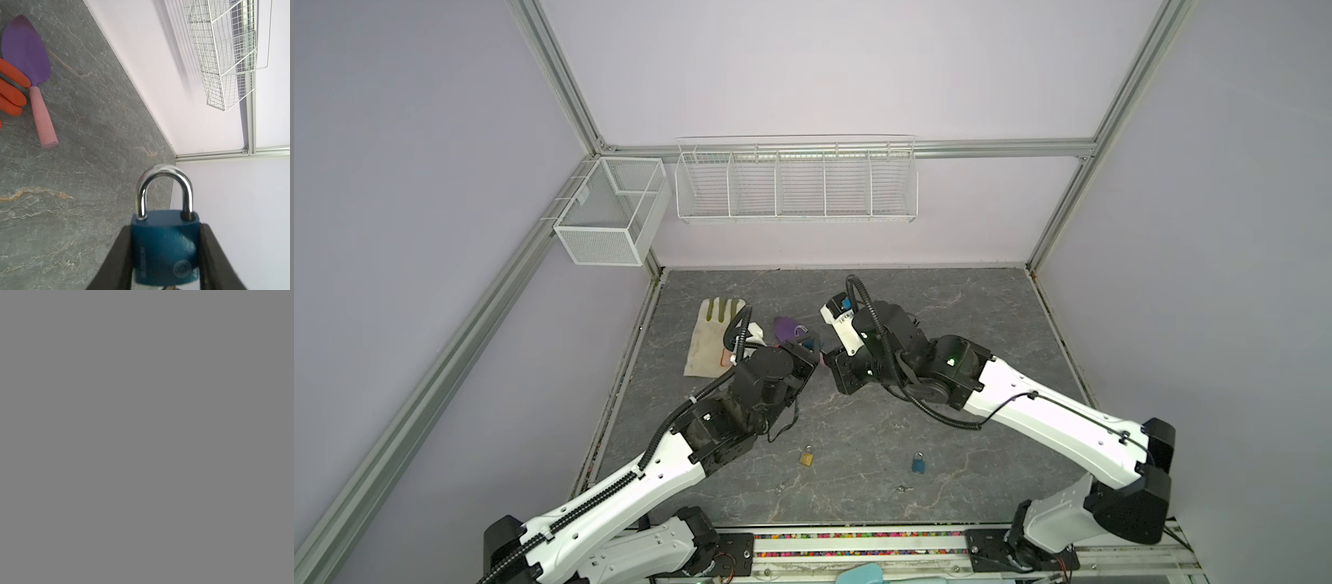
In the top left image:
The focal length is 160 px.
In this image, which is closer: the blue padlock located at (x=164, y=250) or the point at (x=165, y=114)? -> The blue padlock located at (x=164, y=250).
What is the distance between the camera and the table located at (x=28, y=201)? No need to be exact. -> 0.30 m.
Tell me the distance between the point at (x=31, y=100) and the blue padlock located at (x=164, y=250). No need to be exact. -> 0.33 m.
